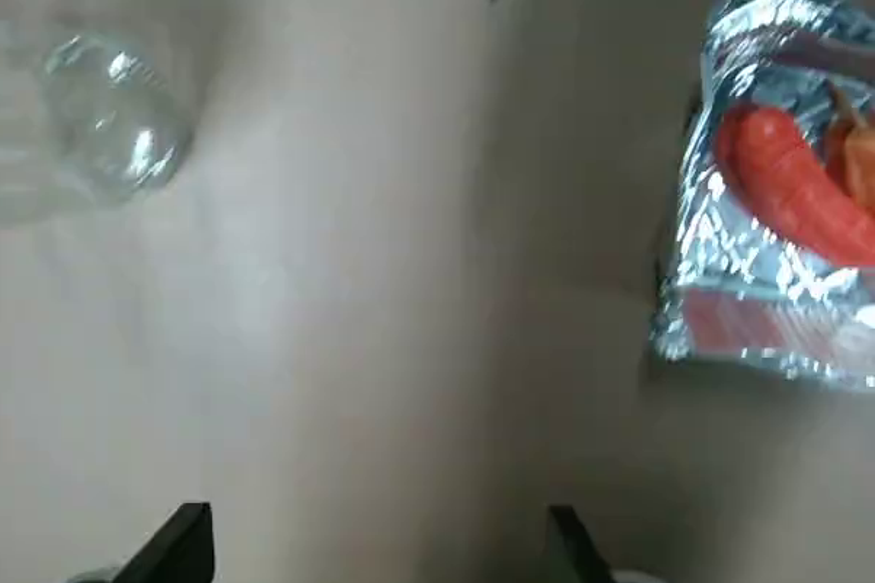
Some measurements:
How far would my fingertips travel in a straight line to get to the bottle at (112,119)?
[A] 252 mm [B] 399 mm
A
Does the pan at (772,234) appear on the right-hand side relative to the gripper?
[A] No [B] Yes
B
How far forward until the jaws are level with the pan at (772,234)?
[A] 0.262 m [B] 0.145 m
B
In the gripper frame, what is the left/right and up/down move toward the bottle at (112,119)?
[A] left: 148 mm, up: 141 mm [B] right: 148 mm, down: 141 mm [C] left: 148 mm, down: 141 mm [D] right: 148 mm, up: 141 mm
A
